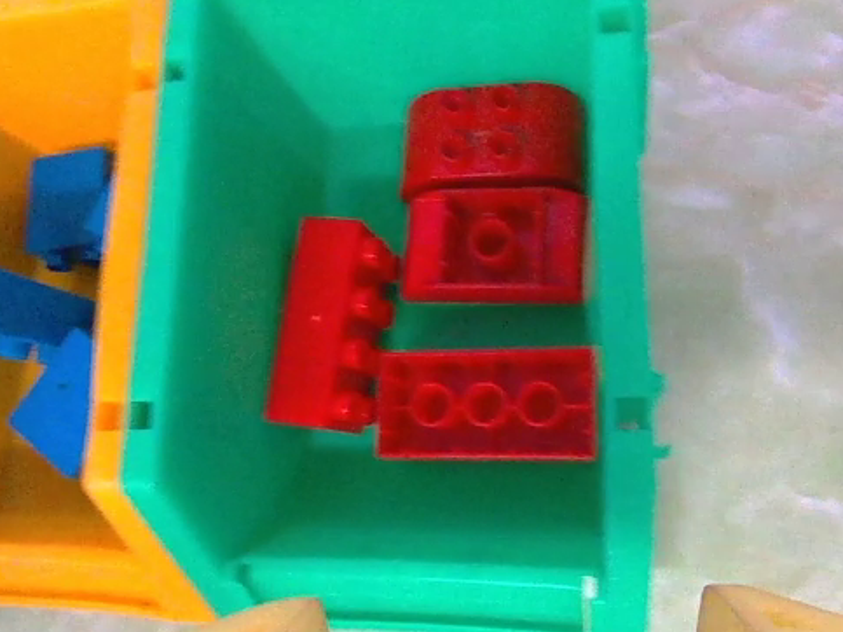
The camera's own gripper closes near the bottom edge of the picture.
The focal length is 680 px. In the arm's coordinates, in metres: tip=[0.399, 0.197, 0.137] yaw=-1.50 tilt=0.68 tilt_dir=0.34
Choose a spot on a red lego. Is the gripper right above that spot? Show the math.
Red lego: pixel (337, 316)
Where the gripper would land: (578, 569)
Gap right in the picture ≈ -0.069 m
Gap up in the picture ≈ 0.072 m
Picture right, in the arm's axes = (cos(yaw), sin(yaw)) = (cos(-1.50), sin(-1.50)) = (0.071, -0.997)
Picture up, in the arm's axes = (-sin(yaw), cos(yaw)) = (0.997, 0.071)
Move = gap right × picture right + gap up × picture up = -0.069 × (0.071, -0.997) + 0.072 × (0.997, 0.071) = (0.067, 0.074) m
Target = tip + move = (0.399, 0.197) + (0.067, 0.074) = (0.466, 0.271) m
Distance to move = √(0.067² + 0.074²) = 0.100 m
Lined up (within 0.02 m)? 0.100 ≥ 0.02, so no
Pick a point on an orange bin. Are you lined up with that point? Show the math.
Orange bin: pixel (49, 67)
Where the gripper would land: (578, 569)
Gap right in the picture ≈ -0.156 m
Gap up in the picture ≈ 0.153 m
Picture right, in the arm's axes = (cos(yaw), sin(yaw)) = (cos(-1.50), sin(-1.50)) = (0.071, -0.997)
Picture up, in the arm's axes = (-sin(yaw), cos(yaw)) = (0.997, 0.071)
Move = gap right × picture right + gap up × picture up = -0.156 × (0.071, -0.997) + 0.153 × (0.997, 0.071) = (0.141, 0.166) m
Target = tip + move = (0.399, 0.197) + (0.141, 0.166) = (0.540, 0.363) m
Distance to move = √(0.141² + 0.166²) = 0.218 m
Lined up (within 0.02 m)? 0.218 ≥ 0.02, so no
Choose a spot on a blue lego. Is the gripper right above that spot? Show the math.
Blue lego: pixel (49, 418)
Where the gripper would land: (578, 569)
Gap right in the picture ≈ -0.167 m
Gap up in the picture ≈ 0.046 m
Picture right, in the arm's axes = (cos(yaw), sin(yaw)) = (cos(-1.50), sin(-1.50)) = (0.071, -0.997)
Picture up, in the arm's axes = (-sin(yaw), cos(yaw)) = (0.997, 0.071)
Move = gap right × picture right + gap up × picture up = -0.167 × (0.071, -0.997) + 0.046 × (0.997, 0.071) = (0.034, 0.170) m
Target = tip + move = (0.399, 0.197) + (0.034, 0.170) = (0.433, 0.367) m
Distance to move = √(0.034² + 0.170²) = 0.173 m
Lined up (within 0.02 m)? 0.173 ≥ 0.02, so no
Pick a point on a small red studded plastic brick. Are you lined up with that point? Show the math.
Small red studded plastic brick: pixel (515, 133)
Where the gripper would land: (578, 569)
Gap right in the picture ≈ -0.016 m
Gap up in the picture ≈ 0.131 m
Picture right, in the arm's axes = (cos(yaw), sin(yaw)) = (cos(-1.50), sin(-1.50)) = (0.071, -0.997)
Picture up, in the arm's axes = (-sin(yaw), cos(yaw)) = (0.997, 0.071)
Move = gap right × picture right + gap up × picture up = -0.016 × (0.071, -0.997) + 0.131 × (0.997, 0.071) = (0.129, 0.025) m
Target = tip + move = (0.399, 0.197) + (0.129, 0.025) = (0.528, 0.222) m
Distance to move = √(0.129² + 0.025²) = 0.131 m
Lined up (within 0.02 m)? 0.131 ≥ 0.02, so no
